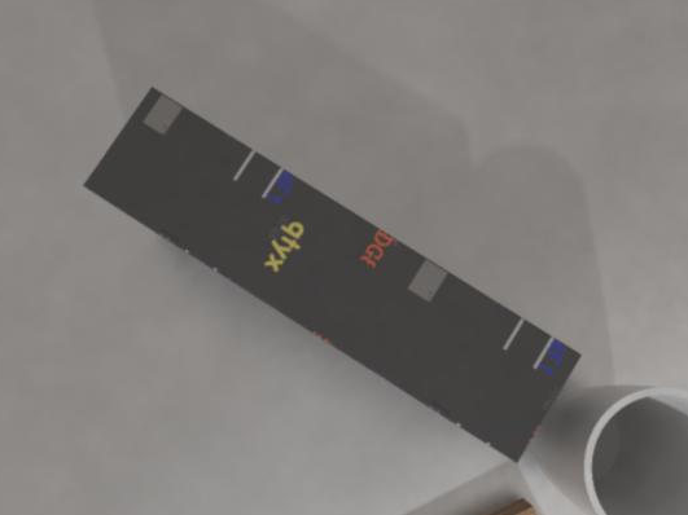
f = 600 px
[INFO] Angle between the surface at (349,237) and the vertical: 90 deg
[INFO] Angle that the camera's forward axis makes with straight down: 9 deg
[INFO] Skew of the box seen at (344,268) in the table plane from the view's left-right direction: 33 deg
